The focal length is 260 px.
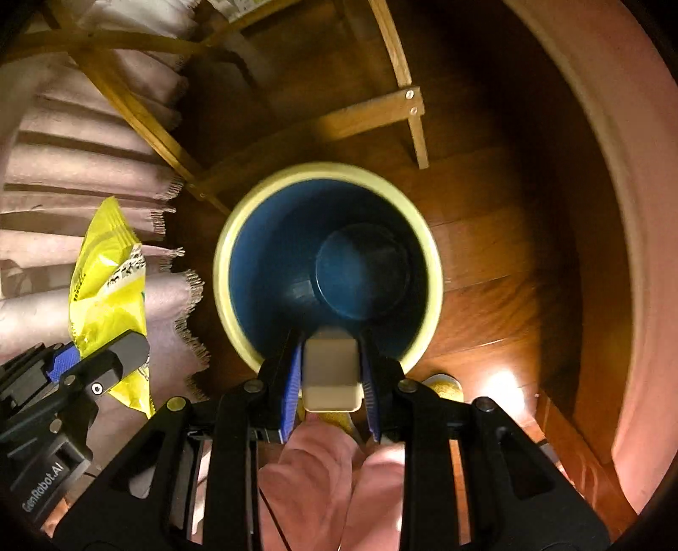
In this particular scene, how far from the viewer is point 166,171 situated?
1.530 feet

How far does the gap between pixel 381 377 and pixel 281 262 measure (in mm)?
297

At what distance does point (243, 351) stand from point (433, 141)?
1.469ft

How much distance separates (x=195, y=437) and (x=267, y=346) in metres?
0.23

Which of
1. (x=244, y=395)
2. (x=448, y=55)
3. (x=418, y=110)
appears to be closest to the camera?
(x=244, y=395)

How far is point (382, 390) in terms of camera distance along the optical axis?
86 mm

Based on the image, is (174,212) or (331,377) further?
(174,212)

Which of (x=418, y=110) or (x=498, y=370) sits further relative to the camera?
(x=498, y=370)

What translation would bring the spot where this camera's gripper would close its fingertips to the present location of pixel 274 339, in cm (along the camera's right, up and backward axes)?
(-7.5, -5.5, -17.9)

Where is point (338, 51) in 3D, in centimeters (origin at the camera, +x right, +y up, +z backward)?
(0.9, 50.6, -46.4)

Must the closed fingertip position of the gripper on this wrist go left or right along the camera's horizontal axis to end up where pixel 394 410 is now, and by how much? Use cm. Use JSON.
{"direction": "right", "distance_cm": 1.9}

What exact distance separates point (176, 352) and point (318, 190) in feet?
1.48

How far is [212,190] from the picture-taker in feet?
1.27

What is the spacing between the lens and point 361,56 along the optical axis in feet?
1.48

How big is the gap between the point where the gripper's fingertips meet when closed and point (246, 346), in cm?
17.3

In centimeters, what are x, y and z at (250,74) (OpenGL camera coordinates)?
(-22.4, 50.7, -53.0)

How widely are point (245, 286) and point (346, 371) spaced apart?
0.22 meters

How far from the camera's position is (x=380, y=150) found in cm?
44.1

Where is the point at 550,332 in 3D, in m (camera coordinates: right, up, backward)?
(0.418, -0.130, -0.363)

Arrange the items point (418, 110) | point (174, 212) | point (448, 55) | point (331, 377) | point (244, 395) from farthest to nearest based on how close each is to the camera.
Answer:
1. point (174, 212)
2. point (448, 55)
3. point (418, 110)
4. point (331, 377)
5. point (244, 395)

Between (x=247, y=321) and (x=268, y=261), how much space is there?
91 millimetres

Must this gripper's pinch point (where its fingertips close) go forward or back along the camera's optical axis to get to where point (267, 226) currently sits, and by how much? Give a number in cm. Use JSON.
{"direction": "forward", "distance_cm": 17.6}

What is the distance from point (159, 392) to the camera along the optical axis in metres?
0.39

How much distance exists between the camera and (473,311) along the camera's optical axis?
41.0 centimetres

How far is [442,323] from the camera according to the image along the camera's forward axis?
0.43 meters

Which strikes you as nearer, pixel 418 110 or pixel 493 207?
pixel 418 110

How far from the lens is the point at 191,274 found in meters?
0.51
